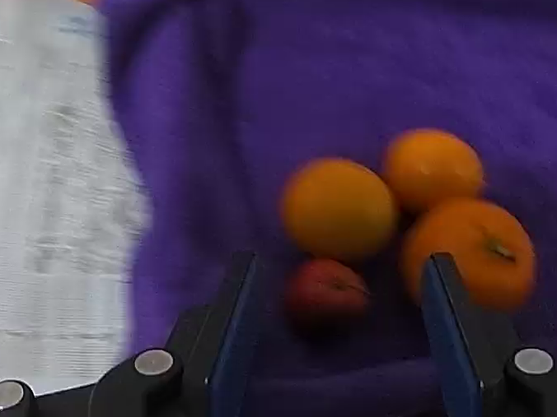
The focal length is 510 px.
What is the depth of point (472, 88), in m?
0.245
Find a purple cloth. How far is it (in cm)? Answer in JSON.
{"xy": [432, 60], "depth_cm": 25.2}
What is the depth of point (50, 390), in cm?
11.7
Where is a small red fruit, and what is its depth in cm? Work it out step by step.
Location: (324, 295)
Edge pixels: (287, 292), (368, 292)
Apparent span = 368 - 287 = 81 px
Actual span ≈ 2.4 cm
Distance = focal length * actual span / apparent span = 510 * 2.4 / 81 = 15.1 cm
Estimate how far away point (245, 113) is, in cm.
19.9
